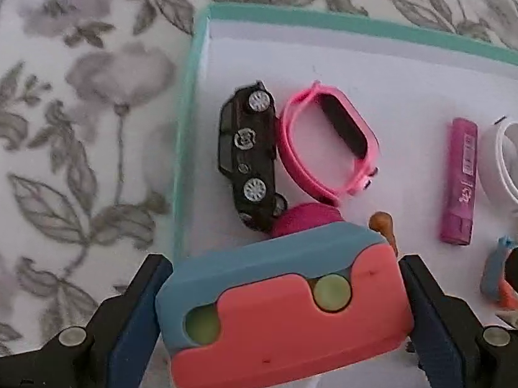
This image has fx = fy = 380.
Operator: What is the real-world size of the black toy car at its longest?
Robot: It's 7.0 centimetres long.
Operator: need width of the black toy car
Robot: Around 2.8 centimetres, I'd say.
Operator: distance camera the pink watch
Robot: I'd say 20.7 centimetres.
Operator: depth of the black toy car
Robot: The depth is 17.6 centimetres.
